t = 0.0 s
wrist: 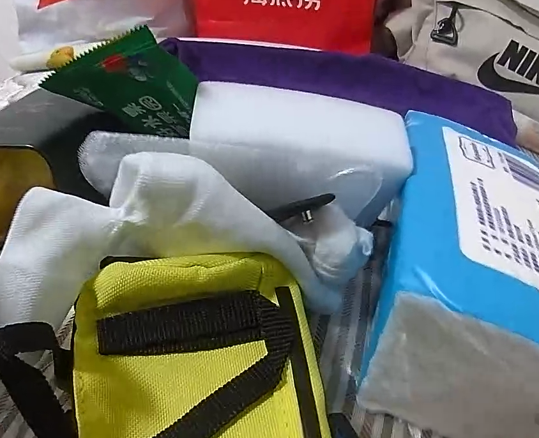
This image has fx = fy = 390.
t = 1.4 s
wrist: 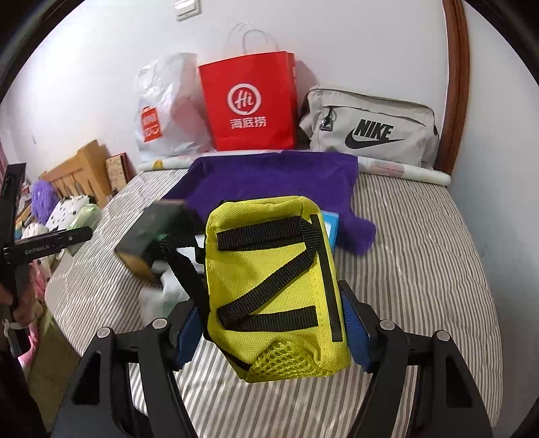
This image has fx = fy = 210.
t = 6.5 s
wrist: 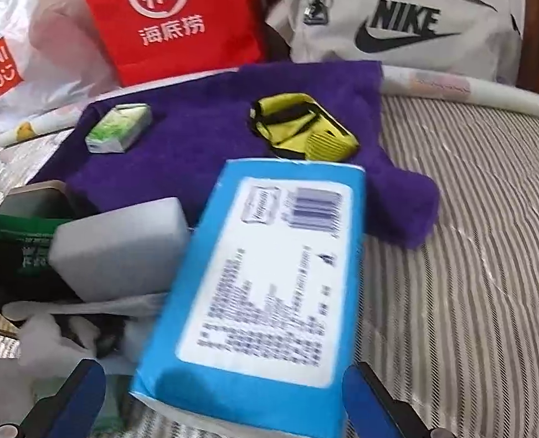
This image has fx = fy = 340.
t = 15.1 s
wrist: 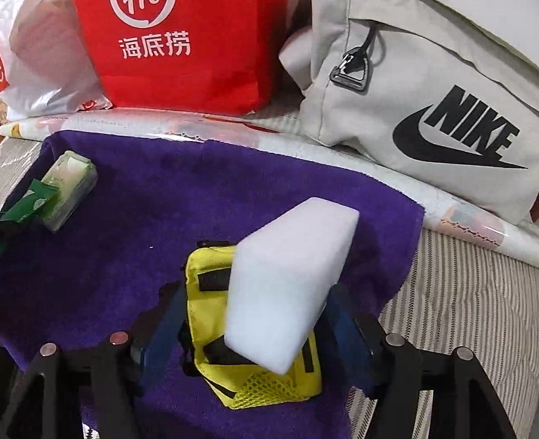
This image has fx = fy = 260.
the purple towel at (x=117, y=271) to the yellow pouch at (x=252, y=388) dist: 0.129 m
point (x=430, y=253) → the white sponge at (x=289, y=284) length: 0.171 m
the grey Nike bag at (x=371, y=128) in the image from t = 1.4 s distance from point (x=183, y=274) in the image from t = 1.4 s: 0.468 m
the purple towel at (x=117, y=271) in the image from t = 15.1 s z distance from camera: 0.168 m
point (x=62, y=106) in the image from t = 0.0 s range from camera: 0.166 m
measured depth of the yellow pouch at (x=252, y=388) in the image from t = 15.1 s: 0.116 m
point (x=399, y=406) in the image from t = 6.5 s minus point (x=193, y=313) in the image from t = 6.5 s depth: -0.062 m
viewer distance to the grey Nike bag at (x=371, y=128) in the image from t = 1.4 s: 0.391 m
